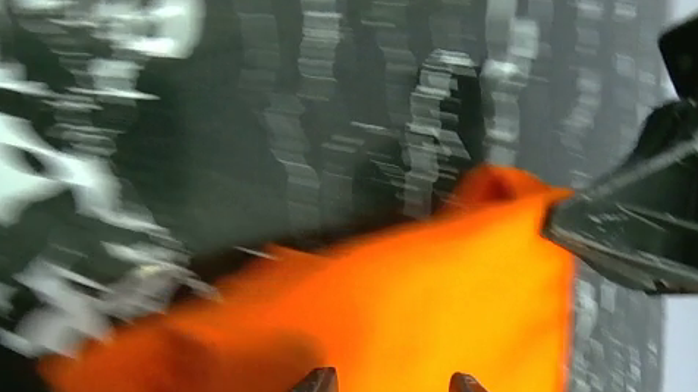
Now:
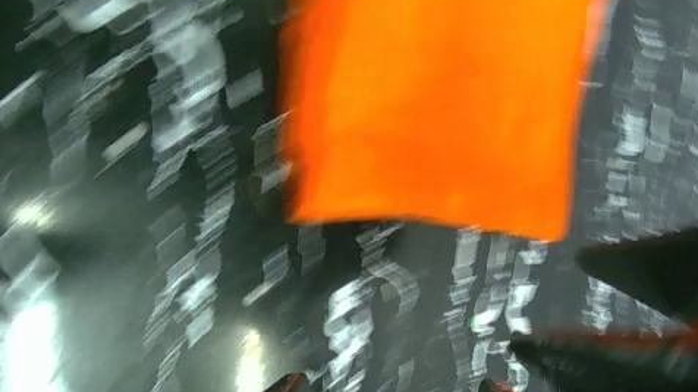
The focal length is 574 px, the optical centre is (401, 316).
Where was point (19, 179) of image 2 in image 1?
out of view
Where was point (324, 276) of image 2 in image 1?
out of view
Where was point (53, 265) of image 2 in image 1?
out of view
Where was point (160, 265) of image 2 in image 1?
out of view
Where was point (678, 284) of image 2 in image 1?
out of view
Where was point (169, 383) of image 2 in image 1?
out of view
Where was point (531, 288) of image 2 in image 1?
out of view
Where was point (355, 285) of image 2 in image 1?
out of view
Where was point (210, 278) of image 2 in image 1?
out of view
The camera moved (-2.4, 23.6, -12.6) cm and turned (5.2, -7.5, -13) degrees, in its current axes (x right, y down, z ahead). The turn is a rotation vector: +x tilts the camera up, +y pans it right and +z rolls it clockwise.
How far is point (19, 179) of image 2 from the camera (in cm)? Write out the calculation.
In image 1: out of view, so can't triangulate
Estimated depth ≈ 20.8 cm
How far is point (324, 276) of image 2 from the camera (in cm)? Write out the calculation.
In image 1: out of view, so can't triangulate
Estimated depth ≈ 31.3 cm
